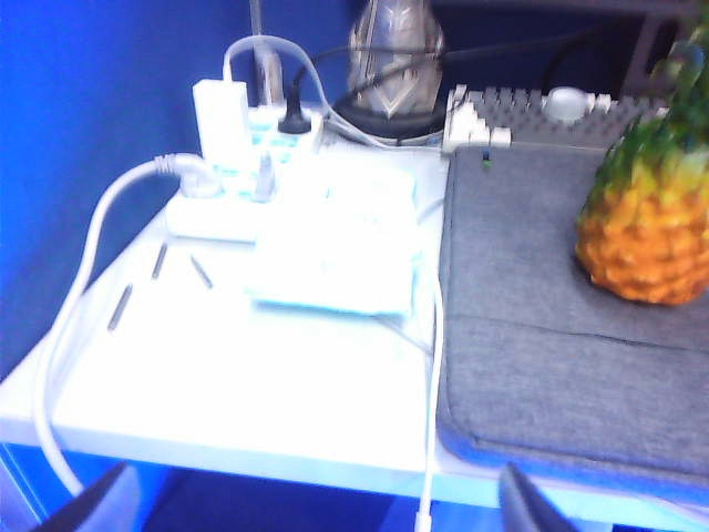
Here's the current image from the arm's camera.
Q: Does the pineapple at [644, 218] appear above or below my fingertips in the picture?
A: above
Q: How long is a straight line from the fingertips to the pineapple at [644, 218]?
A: about 30.4 cm
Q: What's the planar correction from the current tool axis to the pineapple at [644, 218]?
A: right by 18.6 cm, down by 5.0 cm
